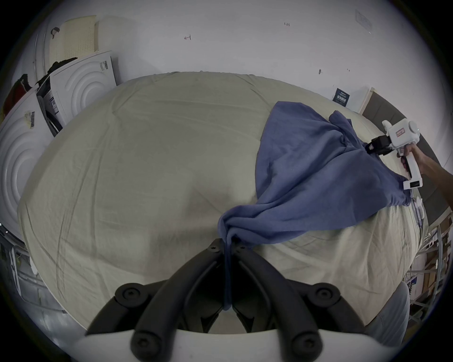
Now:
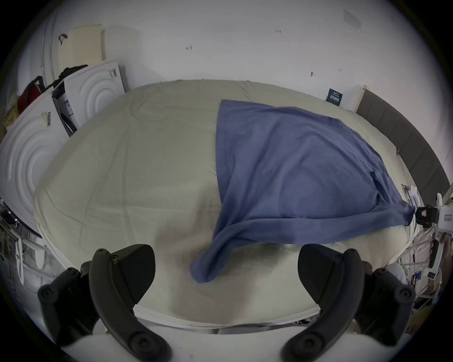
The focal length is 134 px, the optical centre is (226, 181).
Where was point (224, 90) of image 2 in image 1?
[227, 83]
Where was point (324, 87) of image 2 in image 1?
[332, 86]
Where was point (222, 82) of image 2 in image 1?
[224, 75]
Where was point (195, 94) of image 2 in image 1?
[192, 87]
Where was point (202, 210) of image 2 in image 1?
hidden
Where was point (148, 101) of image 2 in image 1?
[136, 95]
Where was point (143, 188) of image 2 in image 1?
[116, 236]
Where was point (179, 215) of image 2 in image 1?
hidden
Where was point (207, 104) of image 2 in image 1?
[208, 99]
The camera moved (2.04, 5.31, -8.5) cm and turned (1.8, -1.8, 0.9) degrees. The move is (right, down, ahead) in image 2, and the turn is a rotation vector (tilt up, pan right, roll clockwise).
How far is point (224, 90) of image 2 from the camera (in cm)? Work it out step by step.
Same point in image 1: (227, 83)
Lens distortion: too large to triangulate
Depth by eye ~ 52.8 cm
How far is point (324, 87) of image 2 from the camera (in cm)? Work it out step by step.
Same point in image 1: (332, 86)
Lens distortion: too large to triangulate
Depth by eye ~ 76.1 cm
